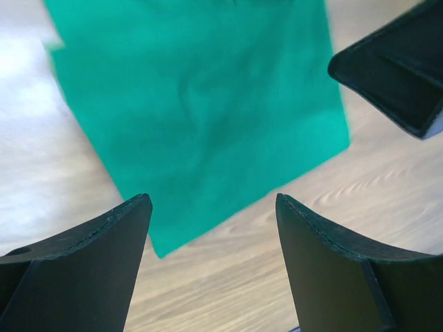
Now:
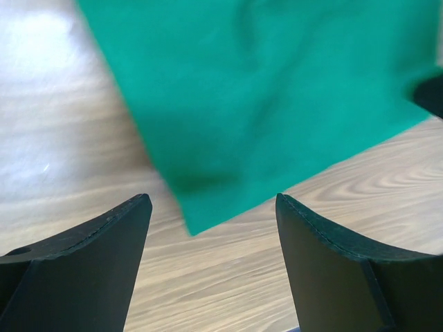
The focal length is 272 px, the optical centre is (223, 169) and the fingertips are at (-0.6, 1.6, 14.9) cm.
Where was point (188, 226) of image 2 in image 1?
[156, 252]
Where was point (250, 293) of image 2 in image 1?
[221, 309]
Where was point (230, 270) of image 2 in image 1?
[199, 288]
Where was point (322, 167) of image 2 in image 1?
[262, 194]
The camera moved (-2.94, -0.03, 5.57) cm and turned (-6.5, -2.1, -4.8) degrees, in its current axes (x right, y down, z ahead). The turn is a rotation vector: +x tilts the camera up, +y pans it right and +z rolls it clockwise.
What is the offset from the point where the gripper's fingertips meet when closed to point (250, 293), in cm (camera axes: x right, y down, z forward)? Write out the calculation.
Match in image 1: (221, 309)
Lens distortion: small
Without the rotation = (221, 309) rotated by (6.5, 2.1, 4.8) degrees = (221, 272)
Shift in x = 221 - 250 = -29 px
Pixels from centre = 221 - 223 = -2 px
Depth = (focal length × move right - pixels from centre × move ahead) / shift = (272 × (-2.94) - (-2) × 5.57) / (-29) = (-799.68 - (-11.14)) / (-29) = -788.54 / (-29) = 27.2 cm
Right of the camera = (x - centre x) × depth / focal length = (250 - 223) × 27.2 / 272 = 2.7 cm
Down from the camera = (y - centre y) × depth / focal length = (293 - 169) × 27.2 / 272 = 12.4 cm
From the fingertips = (right, down, depth) - fingertips = (2.7, 12.4, 27.2) - (-0.6, 1.6, 14.9) = (3.3, 10.8, 12.3) cm
Between the fingers? no
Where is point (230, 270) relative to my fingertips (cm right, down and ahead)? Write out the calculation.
Match in image 1: (199, 288)
Lens distortion: small
Without the rotation = (199, 288) rotated by (6.5, 2.1, 4.8) degrees = (202, 251)
Shift in x = 202 - 230 = -28 px
Pixels from centre = 202 - 223 = -21 px
Depth = (focal length × move right - pixels from centre × move ahead) / shift = (272 × (-2.94) - (-21) × 5.57) / (-28) = (-799.68 - (-116.97)) / (-28) = -682.71 / (-28) = 24.4 cm
Right of the camera = (x - centre x) × depth / focal length = (230 - 223) × 24.4 / 272 = 0.6 cm
Down from the camera = (y - centre y) × depth / focal length = (270 - 169) × 24.4 / 272 = 9.1 cm
From the fingertips = (right, down, depth) - fingertips = (0.6, 9.1, 24.4) - (-0.6, 1.6, 14.9) = (1.2, 7.5, 9.5) cm
Between the fingers? no
